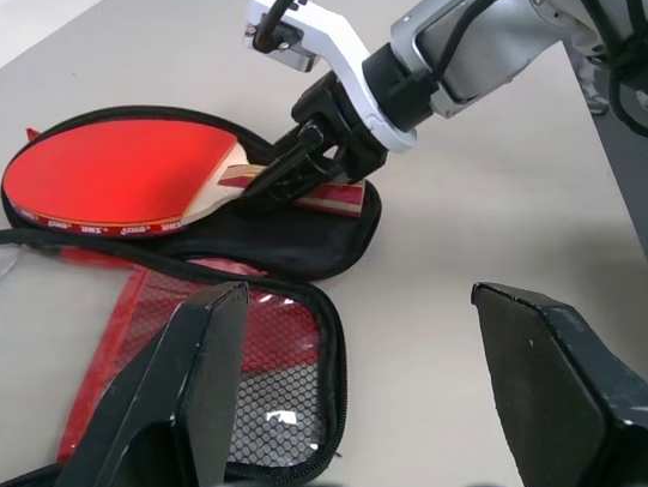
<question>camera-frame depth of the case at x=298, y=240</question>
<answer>The range from the camera to the case at x=298, y=240 is 0.307 m.</answer>
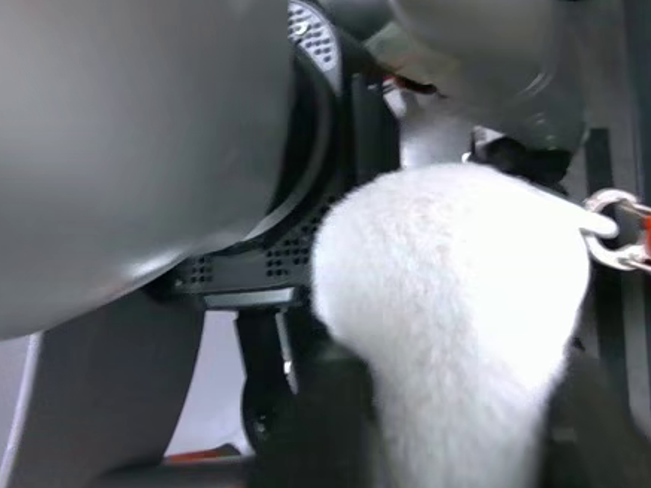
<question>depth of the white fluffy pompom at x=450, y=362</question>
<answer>The range from the camera to the white fluffy pompom at x=450, y=362 is 0.069 m.</answer>
